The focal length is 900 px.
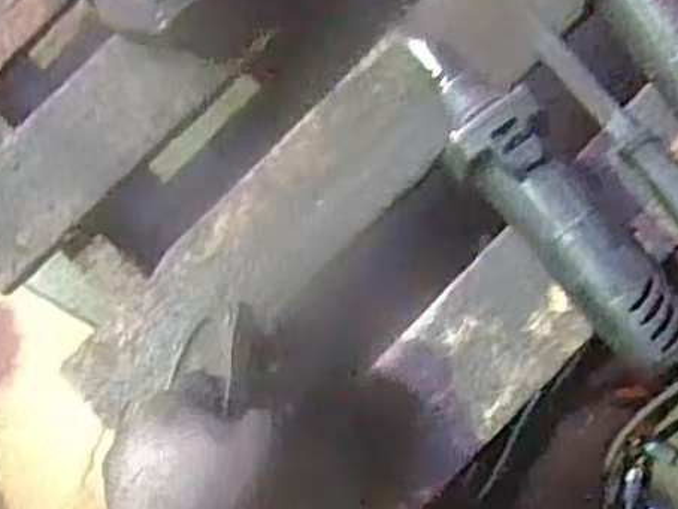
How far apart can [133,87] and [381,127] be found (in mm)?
188

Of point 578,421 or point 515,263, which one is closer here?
point 515,263

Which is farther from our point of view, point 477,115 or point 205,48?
point 205,48

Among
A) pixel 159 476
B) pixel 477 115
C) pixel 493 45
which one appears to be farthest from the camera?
pixel 493 45

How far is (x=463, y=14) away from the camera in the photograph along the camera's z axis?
2.117ft

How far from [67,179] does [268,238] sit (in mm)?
157

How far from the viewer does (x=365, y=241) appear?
0.623 meters

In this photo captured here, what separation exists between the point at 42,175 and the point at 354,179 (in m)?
0.232

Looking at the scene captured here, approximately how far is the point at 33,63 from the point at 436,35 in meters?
0.354

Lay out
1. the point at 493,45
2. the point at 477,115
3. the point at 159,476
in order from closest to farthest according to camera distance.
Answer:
the point at 159,476
the point at 477,115
the point at 493,45

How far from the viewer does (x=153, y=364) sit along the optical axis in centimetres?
63.1

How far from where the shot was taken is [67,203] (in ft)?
2.157

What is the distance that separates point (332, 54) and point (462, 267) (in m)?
0.200

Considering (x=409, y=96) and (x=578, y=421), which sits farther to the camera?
(x=578, y=421)

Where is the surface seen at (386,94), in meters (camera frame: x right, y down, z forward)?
(0.033, -0.112, 0.633)

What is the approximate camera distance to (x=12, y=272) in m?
0.654

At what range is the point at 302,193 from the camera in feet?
2.097

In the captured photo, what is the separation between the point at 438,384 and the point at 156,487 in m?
0.233

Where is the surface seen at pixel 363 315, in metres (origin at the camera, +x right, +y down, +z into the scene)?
(0.017, 0.042, 0.619)

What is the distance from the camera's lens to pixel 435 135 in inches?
24.23

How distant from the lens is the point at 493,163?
0.580 metres

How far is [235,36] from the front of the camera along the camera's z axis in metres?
0.668

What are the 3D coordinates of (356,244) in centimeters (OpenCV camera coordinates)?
(1.2, -0.7, 62.4)
